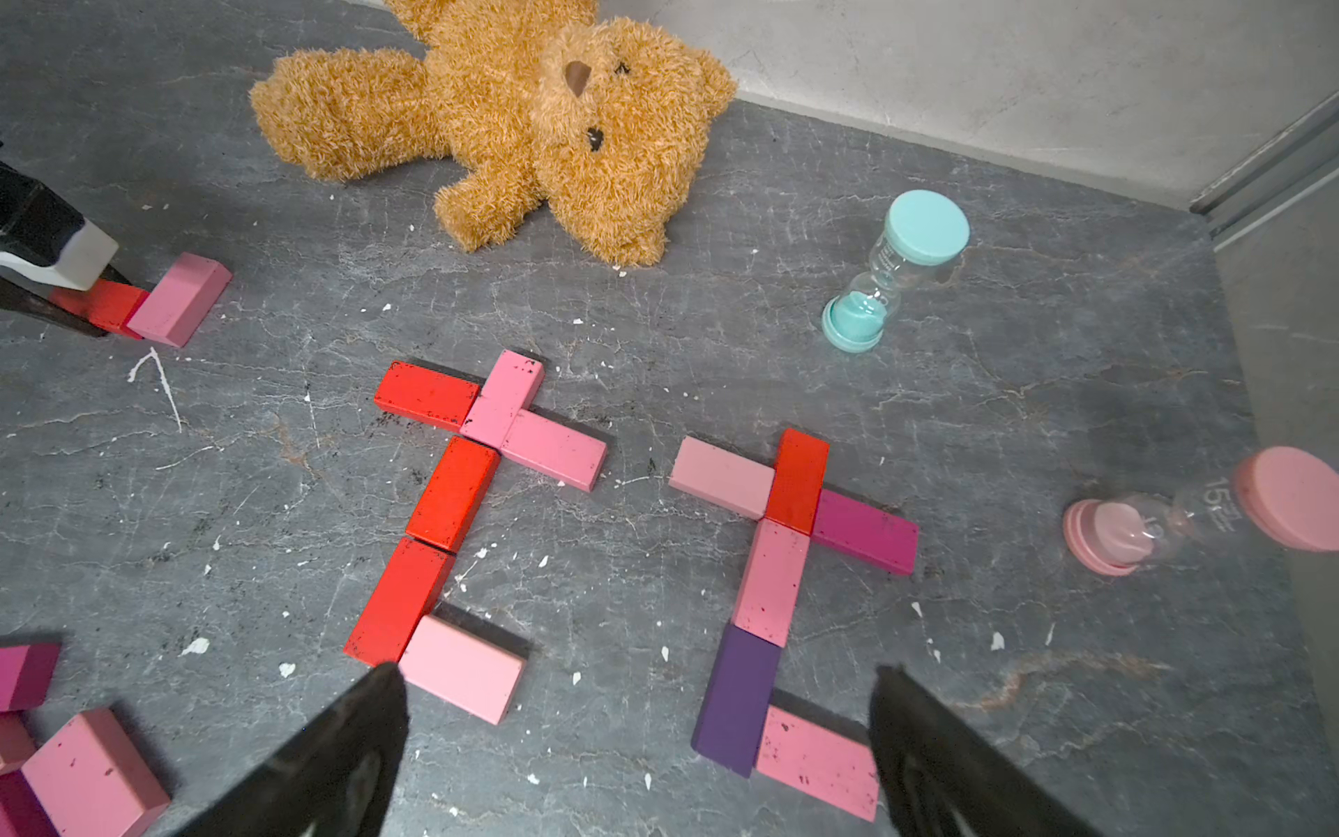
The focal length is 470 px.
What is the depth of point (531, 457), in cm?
28.7
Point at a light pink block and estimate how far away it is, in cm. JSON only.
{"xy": [453, 664], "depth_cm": 24.5}
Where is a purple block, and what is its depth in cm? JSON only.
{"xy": [727, 736], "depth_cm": 23.8}
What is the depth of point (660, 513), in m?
0.293
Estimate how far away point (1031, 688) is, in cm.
26.5
